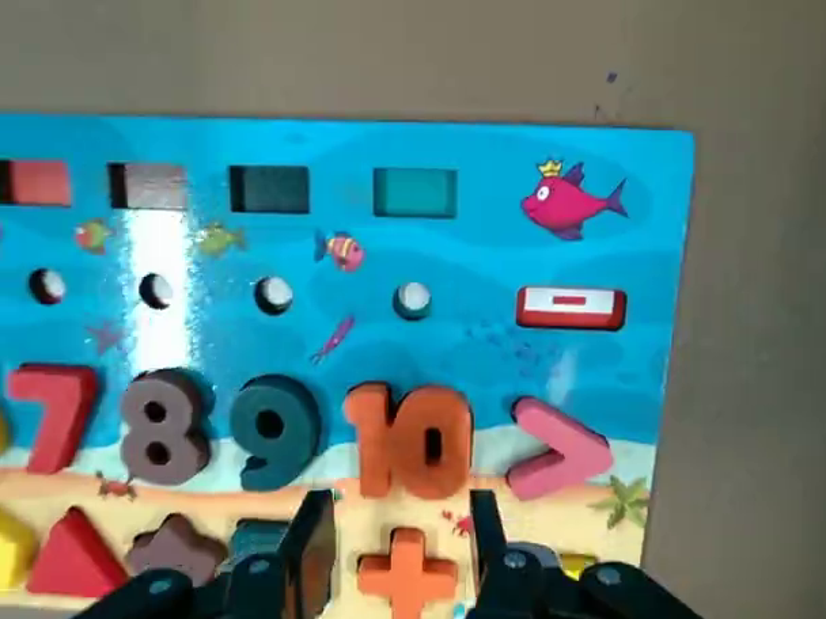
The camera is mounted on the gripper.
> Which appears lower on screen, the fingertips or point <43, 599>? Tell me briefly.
Point <43, 599> is lower in the photo.
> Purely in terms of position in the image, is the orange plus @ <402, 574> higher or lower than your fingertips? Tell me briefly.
The orange plus @ <402, 574> is lower in the image.
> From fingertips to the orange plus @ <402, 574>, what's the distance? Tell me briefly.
The orange plus @ <402, 574> is 1.6 inches away.
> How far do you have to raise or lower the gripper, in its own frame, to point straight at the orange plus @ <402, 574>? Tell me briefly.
It's 1.3 inches down.
